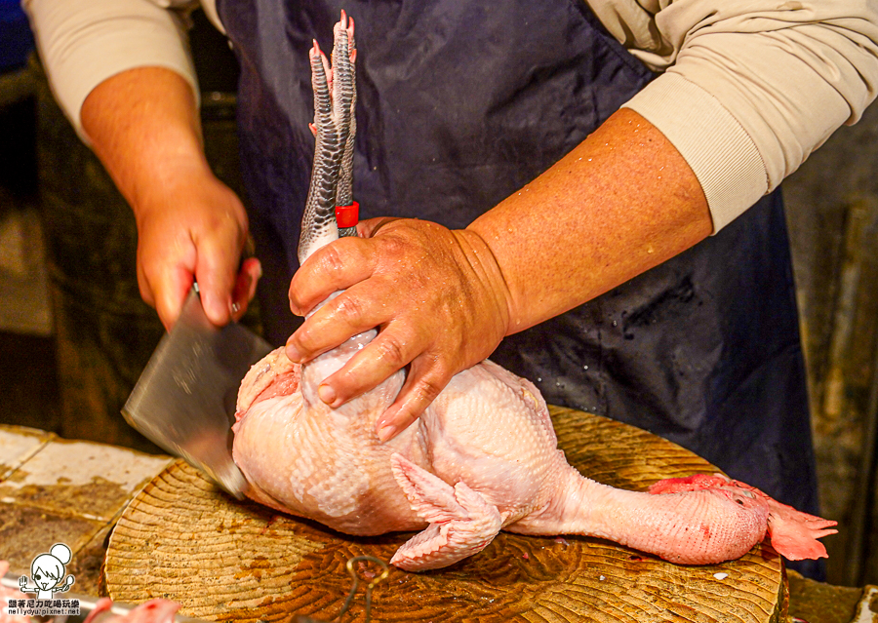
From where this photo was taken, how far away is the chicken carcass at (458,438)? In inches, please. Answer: 29.8
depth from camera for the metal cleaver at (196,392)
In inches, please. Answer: 30.0
